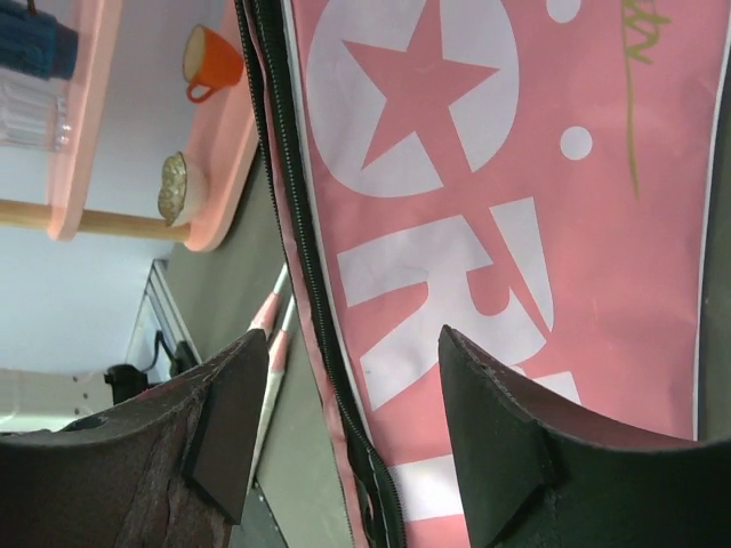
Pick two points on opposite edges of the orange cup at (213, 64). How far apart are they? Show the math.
Physical span ≈ 7.0 cm
Edge pixels: (213, 31), (213, 94)
Span in the image = 94 − 31 = 63 px
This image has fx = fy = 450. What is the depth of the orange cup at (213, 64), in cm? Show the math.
Distance from the camera = focal length × physical span / span in the image = 450 × 7.0 / 63 = 50.0 cm
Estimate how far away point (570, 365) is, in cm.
23.1
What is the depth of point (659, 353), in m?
0.226
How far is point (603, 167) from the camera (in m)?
0.228
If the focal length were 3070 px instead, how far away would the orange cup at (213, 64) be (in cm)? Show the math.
Distance from the camera = focal length × physical span / span in the image = 3070 × 7.0 / 63 = 341.1 cm
